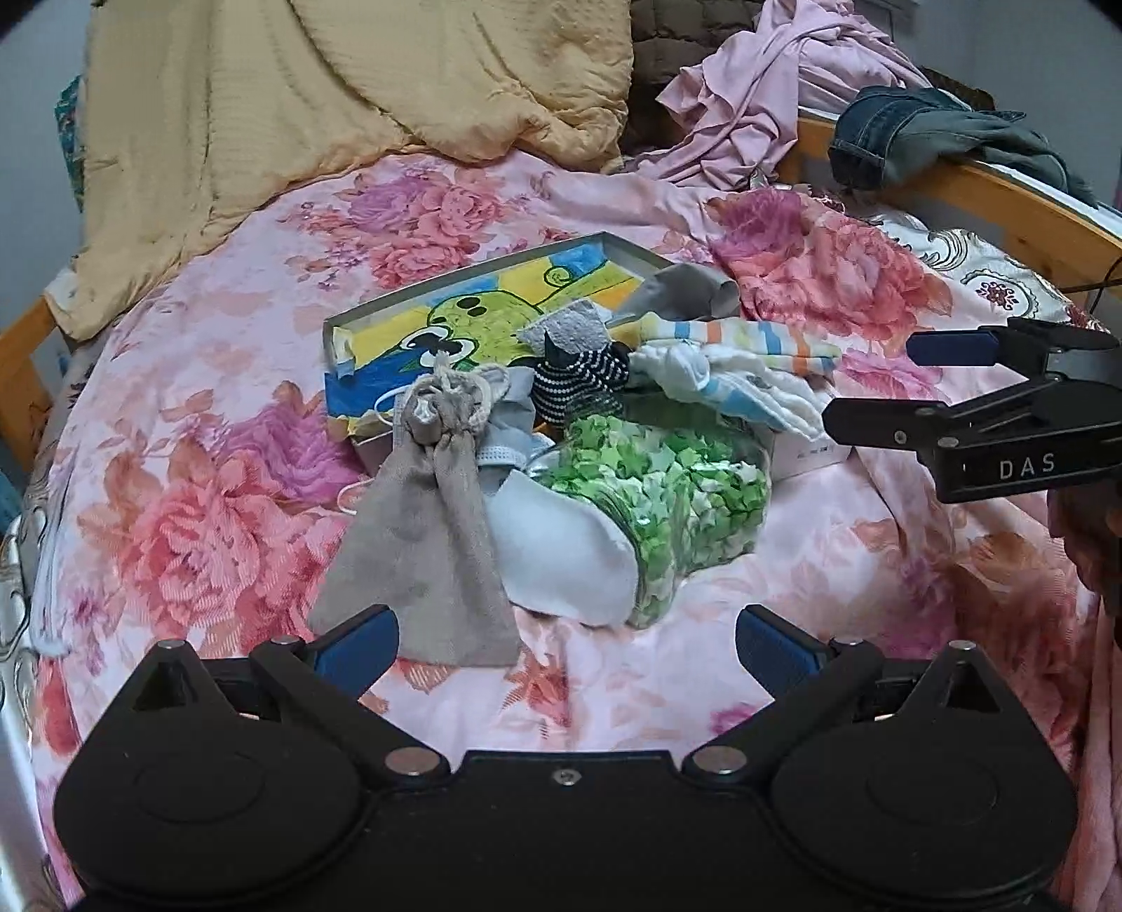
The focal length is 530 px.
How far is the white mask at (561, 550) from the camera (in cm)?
25.2
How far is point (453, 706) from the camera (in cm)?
21.9
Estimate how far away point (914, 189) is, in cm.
43.6
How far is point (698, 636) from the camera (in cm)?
25.1
